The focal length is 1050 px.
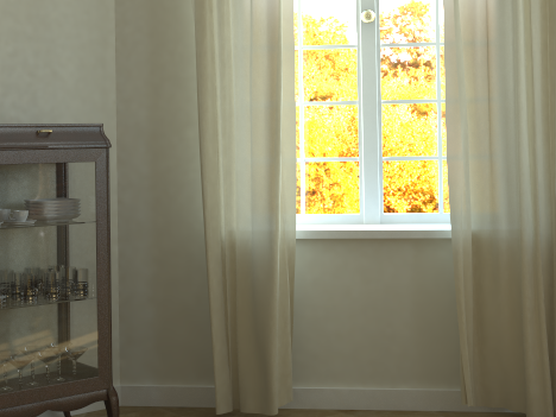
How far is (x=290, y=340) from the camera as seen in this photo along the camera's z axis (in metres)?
5.01

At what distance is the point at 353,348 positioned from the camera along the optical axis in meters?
5.17

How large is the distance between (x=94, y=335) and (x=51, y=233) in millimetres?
493

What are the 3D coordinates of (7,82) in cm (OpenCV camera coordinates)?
(-125, -58, 481)

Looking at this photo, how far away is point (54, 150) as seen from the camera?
4367 mm

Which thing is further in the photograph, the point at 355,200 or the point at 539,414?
the point at 355,200

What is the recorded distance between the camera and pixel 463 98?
192 inches

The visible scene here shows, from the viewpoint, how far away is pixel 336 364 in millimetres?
5181

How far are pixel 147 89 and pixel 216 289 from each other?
104 cm

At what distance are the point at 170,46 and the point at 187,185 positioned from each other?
2.27 feet

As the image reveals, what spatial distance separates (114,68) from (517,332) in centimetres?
229

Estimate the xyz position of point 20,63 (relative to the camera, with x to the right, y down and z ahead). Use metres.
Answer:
(-1.20, -0.68, 4.84)

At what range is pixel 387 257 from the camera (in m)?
5.12

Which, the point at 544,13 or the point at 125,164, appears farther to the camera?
the point at 125,164

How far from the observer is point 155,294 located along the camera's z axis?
5233 millimetres

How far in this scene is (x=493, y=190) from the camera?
4901 mm

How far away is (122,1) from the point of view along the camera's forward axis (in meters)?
5.15

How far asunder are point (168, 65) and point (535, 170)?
1.81 m

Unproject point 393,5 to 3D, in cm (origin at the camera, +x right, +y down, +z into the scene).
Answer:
(59, -104, 535)

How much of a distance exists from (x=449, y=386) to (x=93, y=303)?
5.80 feet
